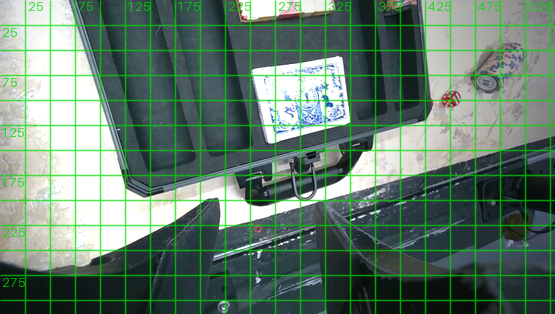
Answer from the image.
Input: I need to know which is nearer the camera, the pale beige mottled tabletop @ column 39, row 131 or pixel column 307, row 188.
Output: the pale beige mottled tabletop @ column 39, row 131
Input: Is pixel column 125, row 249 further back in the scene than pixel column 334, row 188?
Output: no
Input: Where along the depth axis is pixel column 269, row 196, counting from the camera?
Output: about 12.0 in
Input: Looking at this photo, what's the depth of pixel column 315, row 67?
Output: about 10.4 in
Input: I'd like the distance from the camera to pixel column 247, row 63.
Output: about 9.8 in
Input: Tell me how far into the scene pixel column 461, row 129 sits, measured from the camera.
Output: about 17.1 in
